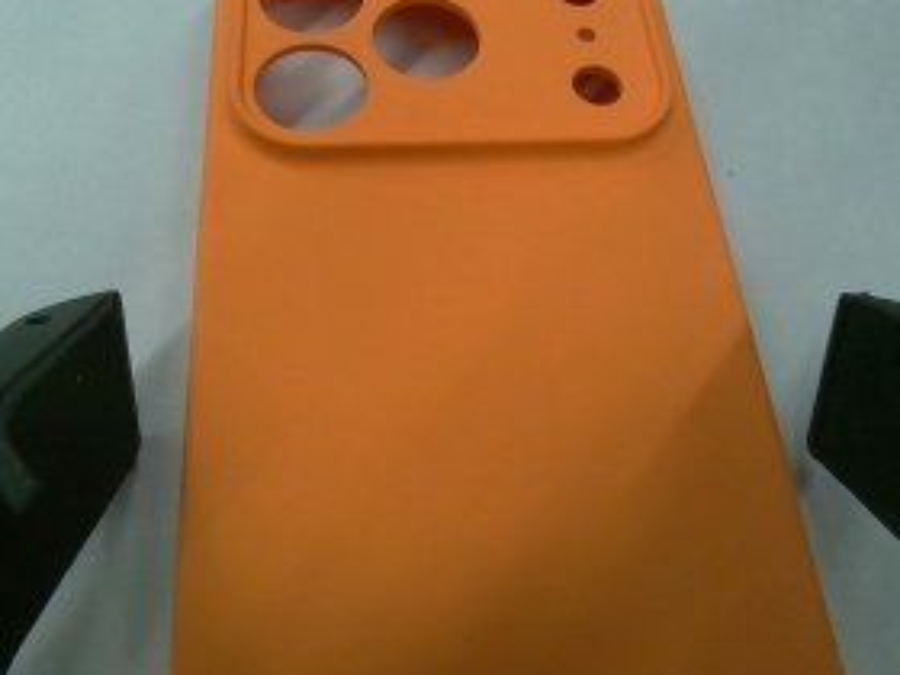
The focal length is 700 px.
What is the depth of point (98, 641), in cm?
8.7
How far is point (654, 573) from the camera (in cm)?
8.1
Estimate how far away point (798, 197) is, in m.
0.114
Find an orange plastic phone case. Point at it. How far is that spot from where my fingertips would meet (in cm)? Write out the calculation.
Where the fingertips would meet: pixel (460, 321), depth ≈ 11.2 cm
Orange plastic phone case: pixel (490, 515), depth ≈ 8.3 cm
Ahead = object depth − fingertip depth = 8.3 − 11.2 = -2.9 cm
Right of the fingertips ≈ 0.1 cm
Down from the fingertips ≈ 2.3 cm
Straight-line distance = √(ahead² + right² + down²) = √((-2.9)² + 0.1² + 2.3²) = 3.7 cm
